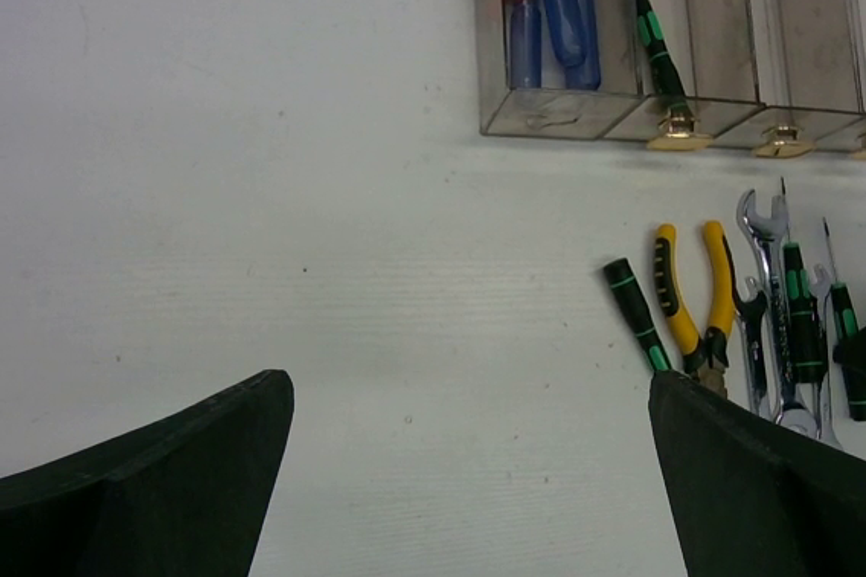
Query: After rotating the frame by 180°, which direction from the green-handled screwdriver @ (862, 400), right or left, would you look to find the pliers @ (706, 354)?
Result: right
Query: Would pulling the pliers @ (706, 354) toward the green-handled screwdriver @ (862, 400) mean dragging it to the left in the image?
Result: no
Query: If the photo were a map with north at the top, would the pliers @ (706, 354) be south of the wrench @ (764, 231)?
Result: yes
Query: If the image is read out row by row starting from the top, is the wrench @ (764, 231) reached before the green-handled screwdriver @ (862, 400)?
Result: yes
